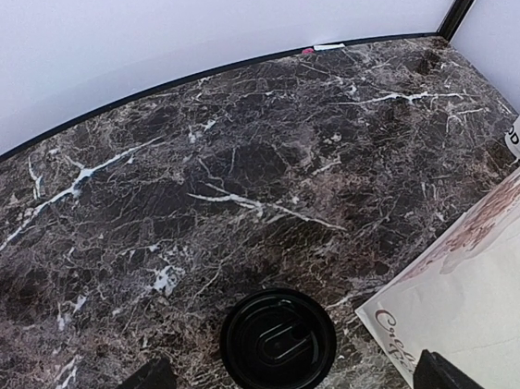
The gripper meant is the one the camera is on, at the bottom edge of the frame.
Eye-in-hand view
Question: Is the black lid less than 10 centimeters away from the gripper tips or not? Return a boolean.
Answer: False

